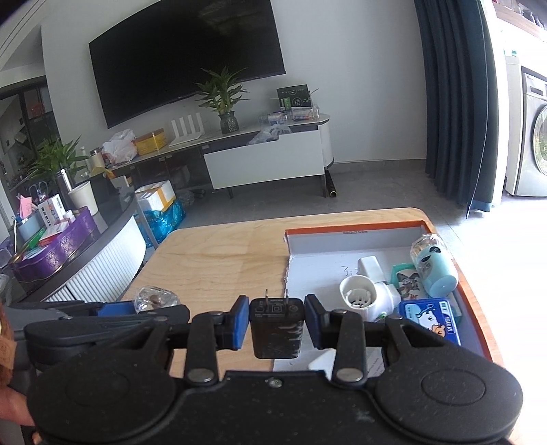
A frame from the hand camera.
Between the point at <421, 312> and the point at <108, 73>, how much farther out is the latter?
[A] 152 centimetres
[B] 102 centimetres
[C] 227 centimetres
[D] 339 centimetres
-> [B]
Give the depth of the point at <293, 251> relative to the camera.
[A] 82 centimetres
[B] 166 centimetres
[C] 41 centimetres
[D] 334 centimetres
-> [C]
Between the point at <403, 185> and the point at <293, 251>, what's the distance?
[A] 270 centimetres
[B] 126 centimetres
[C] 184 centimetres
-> [B]
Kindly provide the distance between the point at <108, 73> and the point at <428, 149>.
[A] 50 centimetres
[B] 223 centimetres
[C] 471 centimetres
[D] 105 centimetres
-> [B]
